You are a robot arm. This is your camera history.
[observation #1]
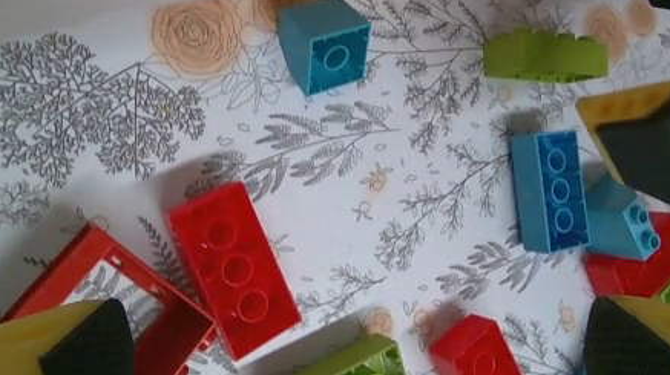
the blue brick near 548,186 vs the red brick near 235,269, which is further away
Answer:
The blue brick
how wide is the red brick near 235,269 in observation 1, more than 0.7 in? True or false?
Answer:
True
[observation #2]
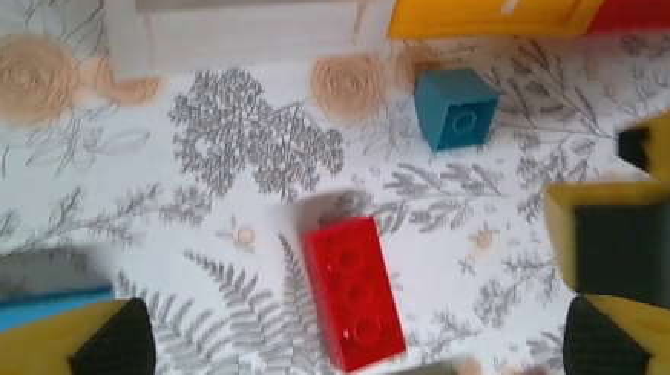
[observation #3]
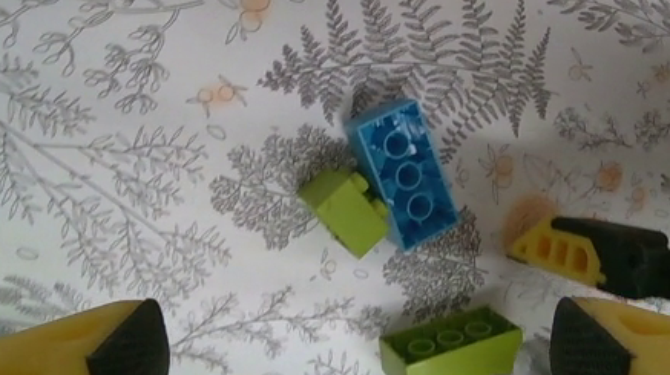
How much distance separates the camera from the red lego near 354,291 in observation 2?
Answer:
Approximately 11 in
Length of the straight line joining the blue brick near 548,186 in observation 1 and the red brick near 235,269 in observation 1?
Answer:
Approximately 7 in
